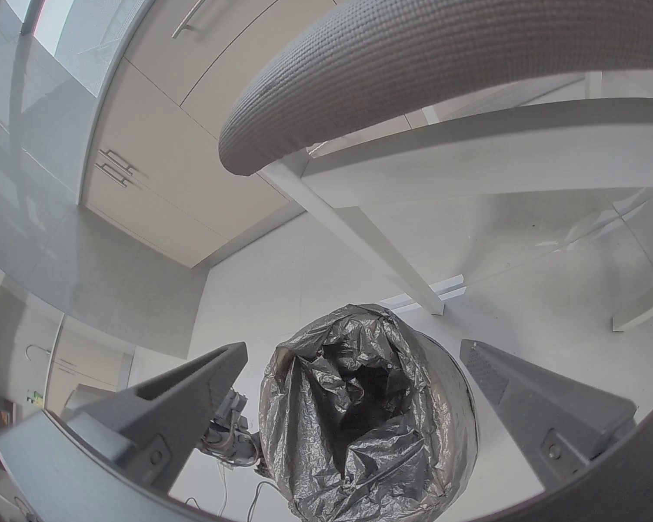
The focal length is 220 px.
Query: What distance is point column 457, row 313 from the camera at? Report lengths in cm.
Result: 38.4 cm
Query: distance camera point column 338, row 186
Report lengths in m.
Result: 0.146 m
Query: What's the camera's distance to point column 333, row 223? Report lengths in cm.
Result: 19.2 cm
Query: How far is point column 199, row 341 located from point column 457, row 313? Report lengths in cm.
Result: 107.3 cm
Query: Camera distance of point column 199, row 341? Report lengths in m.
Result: 0.981 m
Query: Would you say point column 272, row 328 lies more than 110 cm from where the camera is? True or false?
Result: false
